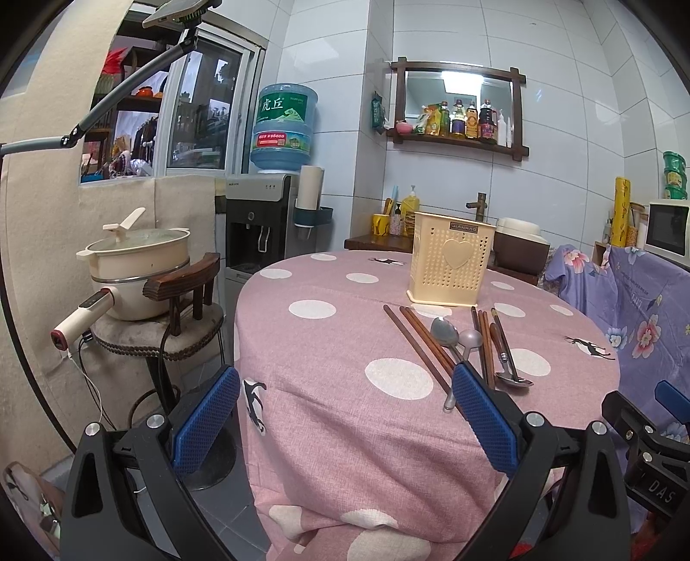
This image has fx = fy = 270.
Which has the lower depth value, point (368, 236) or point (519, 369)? Point (519, 369)
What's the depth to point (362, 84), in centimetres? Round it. 90 cm
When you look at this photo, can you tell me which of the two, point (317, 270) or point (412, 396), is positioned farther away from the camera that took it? Point (317, 270)
